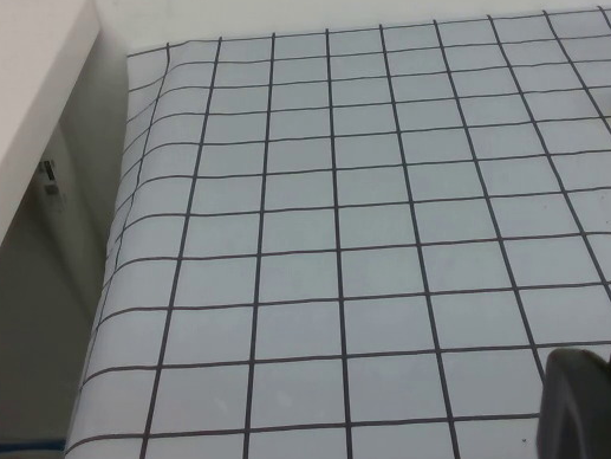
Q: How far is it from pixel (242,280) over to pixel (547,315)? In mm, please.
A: 182
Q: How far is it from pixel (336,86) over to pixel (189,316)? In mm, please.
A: 279
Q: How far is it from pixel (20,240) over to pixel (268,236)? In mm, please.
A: 422
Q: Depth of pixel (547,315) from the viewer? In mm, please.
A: 410
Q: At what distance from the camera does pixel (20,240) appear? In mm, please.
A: 792
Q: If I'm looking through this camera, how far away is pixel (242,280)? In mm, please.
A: 447
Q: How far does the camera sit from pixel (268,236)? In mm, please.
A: 478
